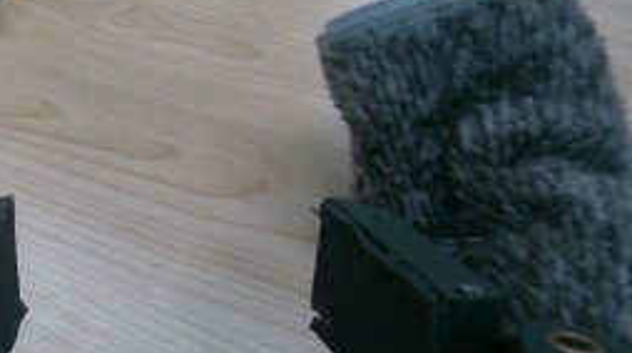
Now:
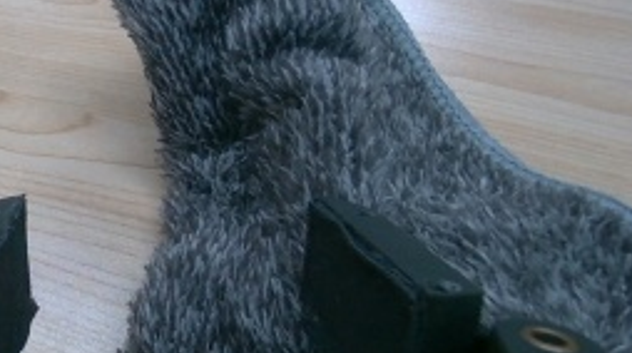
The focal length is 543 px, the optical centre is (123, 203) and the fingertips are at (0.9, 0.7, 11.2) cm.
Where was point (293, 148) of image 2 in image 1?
[545, 269]
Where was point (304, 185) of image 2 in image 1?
[564, 313]
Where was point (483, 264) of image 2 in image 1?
out of view
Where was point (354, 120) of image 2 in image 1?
out of view
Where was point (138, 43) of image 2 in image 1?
[354, 127]
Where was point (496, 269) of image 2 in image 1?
out of view
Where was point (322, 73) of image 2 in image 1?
[590, 193]
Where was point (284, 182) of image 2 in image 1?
[533, 304]
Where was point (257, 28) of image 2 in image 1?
[507, 133]
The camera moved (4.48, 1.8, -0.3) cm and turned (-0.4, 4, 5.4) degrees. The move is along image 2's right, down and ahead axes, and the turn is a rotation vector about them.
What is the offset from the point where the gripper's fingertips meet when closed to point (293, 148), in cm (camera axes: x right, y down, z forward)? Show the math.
Match in image 1: (545, 269)
Lens distortion: small
Without the rotation = (545, 269) rotated by (0.4, -4, -5.4) degrees = (491, 226)
Shift in x = 491 − 293 = 198 px
Pixels from centre = 491 − 123 = 368 px
Depth = (focal length × move right − pixels from centre × move ahead) / shift = (543 × 4.48 − 368 × (-0.3)) / 198 = (2432.64 − (-110.4)) / 198 = 2543.04 / 198 = 12.8 cm
Right of the camera = (x − centre x) × depth / focal length = (293 − 123) × 12.8 / 543 = 4.0 cm
Down from the camera = (y − centre y) × depth / focal length = (148 − 203) × 12.8 / 543 = -1.3 cm
From the fingertips = (right, down, depth) − fingertips = (4.0, -1.3, 12.8) − (0.9, 0.7, 11.2) = (3.1, -2.0, 1.6) cm
Is that point where the fingertips would close? no
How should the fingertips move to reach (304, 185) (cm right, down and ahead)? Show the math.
Match in image 1: (564, 313)
Lens distortion: small
Without the rotation = (564, 313) rotated by (0.4, -4, -5.4) degrees = (512, 265)
Shift in x = 512 − 304 = 208 px
Pixels from centre = 512 − 123 = 389 px
Depth = (focal length × move right − pixels from centre × move ahead) / shift = (543 × 4.48 − 389 × (-0.3)) / 208 = (2432.64 − (-116.7)) / 208 = 2549.34 / 208 = 12.3 cm
Right of the camera = (x − centre x) × depth / focal length = (304 − 123) × 12.3 / 543 = 4.1 cm
Down from the camera = (y − centre y) × depth / focal length = (185 − 203) × 12.3 / 543 = -0.4 cm
From the fingertips = (right, down, depth) − fingertips = (4.1, -0.4, 12.3) − (0.9, 0.7, 11.2) = (3.2, -1.1, 1.1) cm
Is that point where the fingertips would close? maybe
